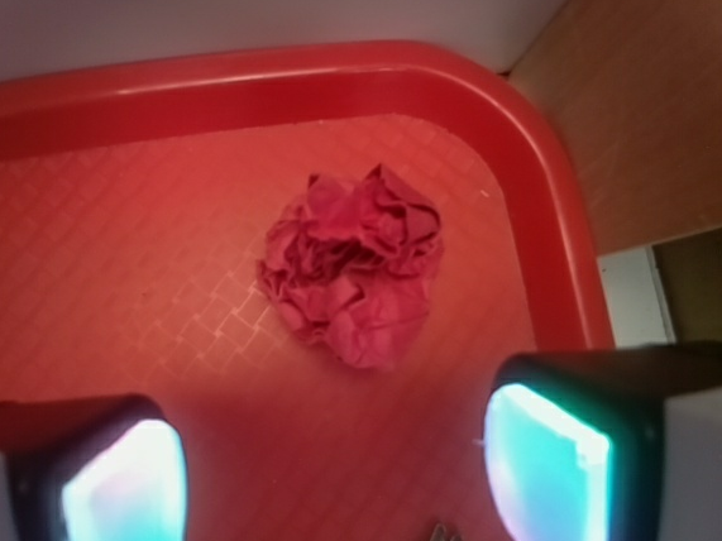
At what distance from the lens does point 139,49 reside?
0.385 feet

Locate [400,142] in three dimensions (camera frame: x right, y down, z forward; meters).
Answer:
(0.013, -0.043, 0.142)

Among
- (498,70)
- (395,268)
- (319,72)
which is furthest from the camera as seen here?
(498,70)

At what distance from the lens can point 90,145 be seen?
0.126 meters

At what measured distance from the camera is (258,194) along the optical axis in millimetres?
133

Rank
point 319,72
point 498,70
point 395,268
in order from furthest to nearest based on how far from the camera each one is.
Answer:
point 498,70 > point 319,72 > point 395,268

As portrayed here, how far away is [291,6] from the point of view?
11.4cm

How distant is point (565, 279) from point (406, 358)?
5.4 cm

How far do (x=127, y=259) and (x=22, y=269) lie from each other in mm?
32

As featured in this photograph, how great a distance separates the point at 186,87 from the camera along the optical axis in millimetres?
121

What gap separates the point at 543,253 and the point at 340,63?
0.284 ft

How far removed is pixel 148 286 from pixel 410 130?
0.099 m

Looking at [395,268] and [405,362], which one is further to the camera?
[405,362]

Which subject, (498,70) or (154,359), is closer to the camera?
(154,359)

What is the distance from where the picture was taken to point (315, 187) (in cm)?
8.4

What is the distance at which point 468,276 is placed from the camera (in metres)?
0.138

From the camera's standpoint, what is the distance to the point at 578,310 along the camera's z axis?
12.5 cm

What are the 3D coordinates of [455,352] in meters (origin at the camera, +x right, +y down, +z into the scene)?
(0.030, 0.026, 0.134)

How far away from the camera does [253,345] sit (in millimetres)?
125

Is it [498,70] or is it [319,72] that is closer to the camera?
[319,72]

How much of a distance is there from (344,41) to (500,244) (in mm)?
83

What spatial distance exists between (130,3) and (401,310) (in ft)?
0.353

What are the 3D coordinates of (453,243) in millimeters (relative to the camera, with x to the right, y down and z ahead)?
(30, -9, 139)
